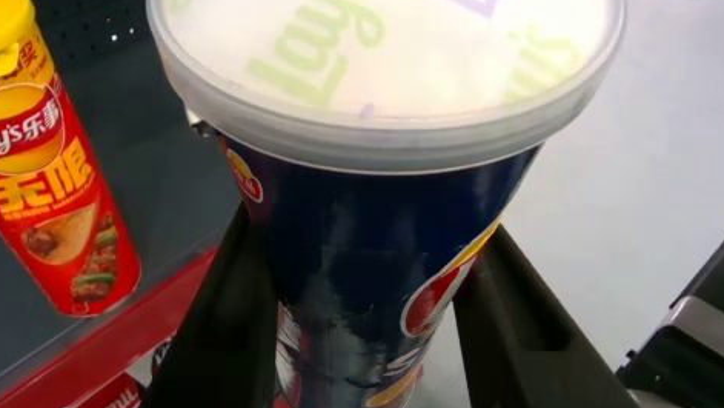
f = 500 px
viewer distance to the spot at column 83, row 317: 327 mm
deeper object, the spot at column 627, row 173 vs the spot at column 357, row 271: The spot at column 627, row 173
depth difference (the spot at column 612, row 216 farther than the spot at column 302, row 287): 1706 mm
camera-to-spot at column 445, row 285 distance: 86 mm
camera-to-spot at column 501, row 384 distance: 78 mm
